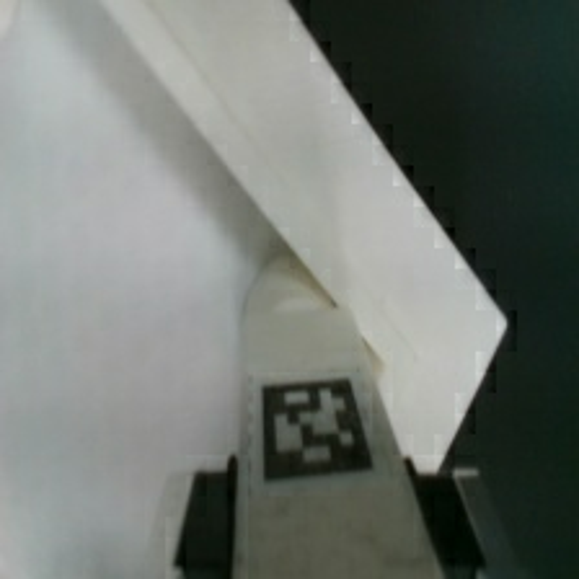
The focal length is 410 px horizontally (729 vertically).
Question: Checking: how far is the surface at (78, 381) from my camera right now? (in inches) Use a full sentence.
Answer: In this image, the depth of the surface at (78, 381) is roughly 5.5 inches.

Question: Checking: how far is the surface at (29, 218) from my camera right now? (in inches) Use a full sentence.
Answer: In this image, the depth of the surface at (29, 218) is roughly 5.1 inches.

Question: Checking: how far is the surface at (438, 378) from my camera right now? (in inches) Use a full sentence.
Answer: In this image, the depth of the surface at (438, 378) is roughly 4.8 inches.

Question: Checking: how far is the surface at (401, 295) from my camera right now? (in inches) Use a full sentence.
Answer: In this image, the depth of the surface at (401, 295) is roughly 4.6 inches.

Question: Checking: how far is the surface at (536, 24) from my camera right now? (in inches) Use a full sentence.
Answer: In this image, the depth of the surface at (536, 24) is roughly 5.3 inches.

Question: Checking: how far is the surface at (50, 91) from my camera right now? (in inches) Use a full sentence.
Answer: In this image, the depth of the surface at (50, 91) is roughly 4.9 inches.

